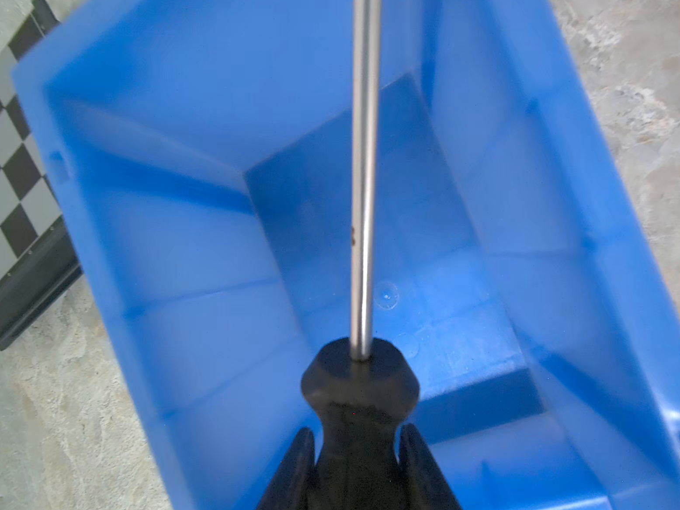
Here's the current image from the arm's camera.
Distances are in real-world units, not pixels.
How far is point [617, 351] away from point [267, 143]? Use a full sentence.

In the real scene, point [617, 351] and point [267, 143] are separated by 18.6cm, point to point.

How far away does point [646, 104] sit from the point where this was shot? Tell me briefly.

Point [646, 104] sits 13.9cm from the camera.

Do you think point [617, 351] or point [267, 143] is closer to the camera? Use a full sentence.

Between point [617, 351] and point [267, 143], the one more in the foreground is point [617, 351].

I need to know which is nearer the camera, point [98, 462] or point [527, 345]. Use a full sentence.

Between point [98, 462] and point [527, 345], the one closer to the camera is point [527, 345].

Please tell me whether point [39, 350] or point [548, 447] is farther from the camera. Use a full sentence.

Measured from the camera, the farther of point [39, 350] and point [548, 447] is point [39, 350].

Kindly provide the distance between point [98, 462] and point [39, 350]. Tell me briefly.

The estimated distance from point [39, 350] to point [98, 462] is 10.6cm.

